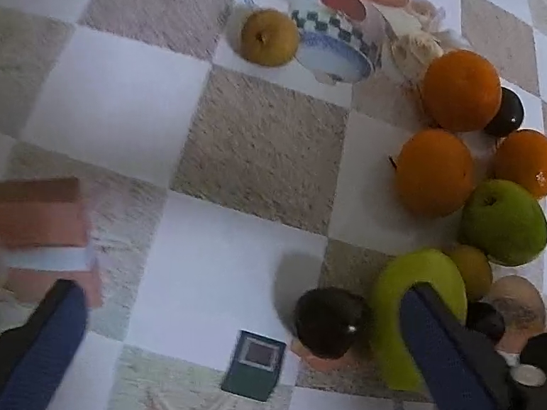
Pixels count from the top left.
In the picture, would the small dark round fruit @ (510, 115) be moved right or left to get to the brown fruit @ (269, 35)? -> Left
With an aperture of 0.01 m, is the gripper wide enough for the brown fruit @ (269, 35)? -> Nope
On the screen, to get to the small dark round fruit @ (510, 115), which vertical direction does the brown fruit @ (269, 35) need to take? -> Down
